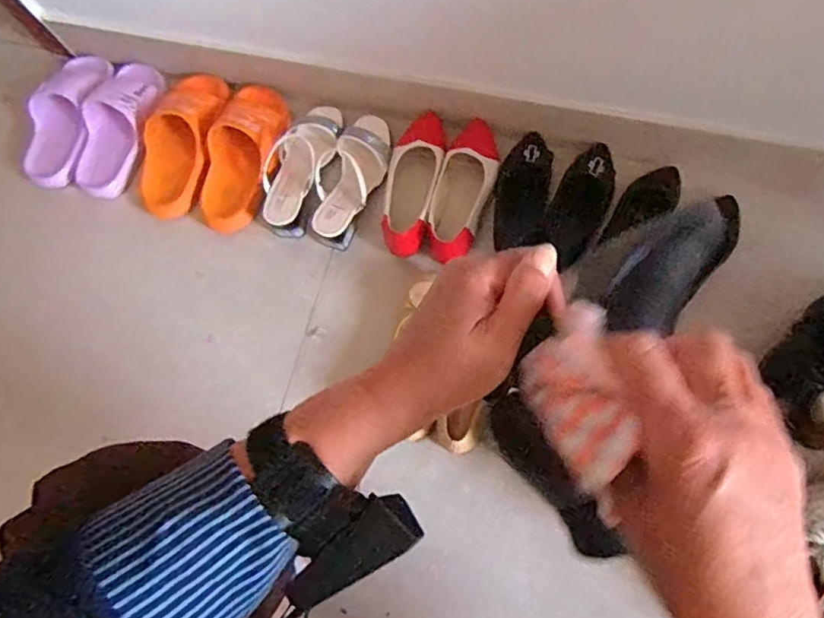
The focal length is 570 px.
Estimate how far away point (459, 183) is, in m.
0.875
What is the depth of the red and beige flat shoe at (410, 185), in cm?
89.4
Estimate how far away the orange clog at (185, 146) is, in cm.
92.9
